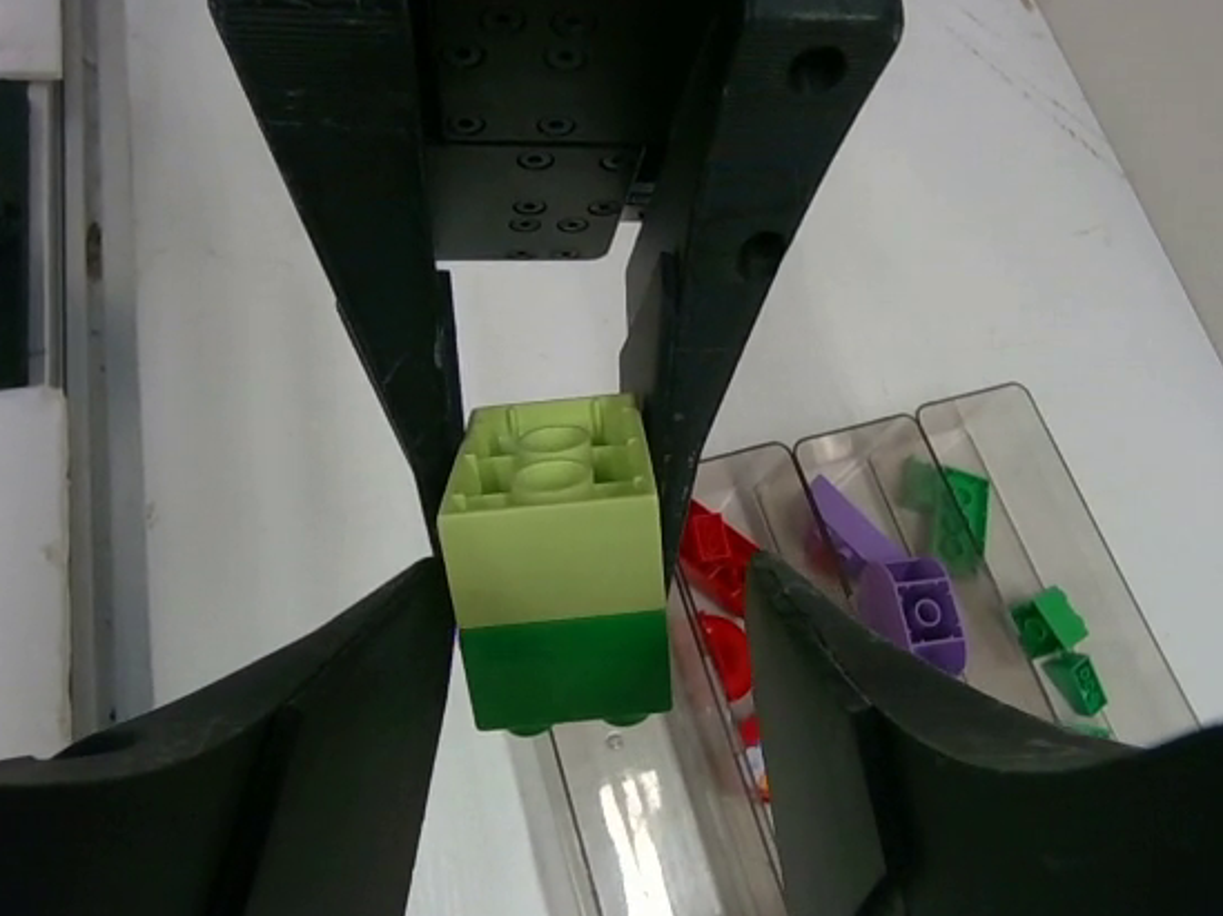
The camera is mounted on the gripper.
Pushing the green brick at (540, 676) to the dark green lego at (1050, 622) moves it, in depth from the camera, farther
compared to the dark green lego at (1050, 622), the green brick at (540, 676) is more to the left in this shot.
